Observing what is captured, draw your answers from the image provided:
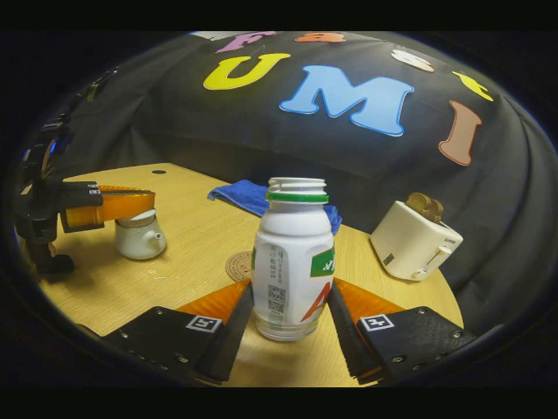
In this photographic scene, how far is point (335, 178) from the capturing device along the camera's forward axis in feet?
1.662

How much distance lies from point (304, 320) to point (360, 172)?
1.527 feet

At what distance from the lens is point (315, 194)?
0.103 metres

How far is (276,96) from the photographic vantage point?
1.584 ft

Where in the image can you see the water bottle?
(293, 262)

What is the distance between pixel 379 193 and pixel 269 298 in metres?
0.473

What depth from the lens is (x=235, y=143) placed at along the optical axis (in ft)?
1.904

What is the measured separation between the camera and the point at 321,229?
10.4 cm

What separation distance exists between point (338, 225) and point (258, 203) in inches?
8.35

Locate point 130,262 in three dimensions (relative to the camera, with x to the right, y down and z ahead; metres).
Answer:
(-0.186, 0.067, 0.175)

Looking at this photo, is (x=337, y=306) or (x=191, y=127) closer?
(x=337, y=306)

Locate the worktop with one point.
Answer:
[189, 232]

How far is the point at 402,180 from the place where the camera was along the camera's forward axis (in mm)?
437

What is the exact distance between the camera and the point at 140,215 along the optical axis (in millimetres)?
169

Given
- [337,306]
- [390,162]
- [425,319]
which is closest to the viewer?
[425,319]

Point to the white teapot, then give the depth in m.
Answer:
(140, 240), 0.176 m

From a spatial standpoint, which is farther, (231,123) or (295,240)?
(231,123)

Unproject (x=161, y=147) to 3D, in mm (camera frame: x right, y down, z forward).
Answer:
(-495, -311, 662)

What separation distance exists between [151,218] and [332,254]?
19.8cm

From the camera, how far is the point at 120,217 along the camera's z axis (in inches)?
6.07
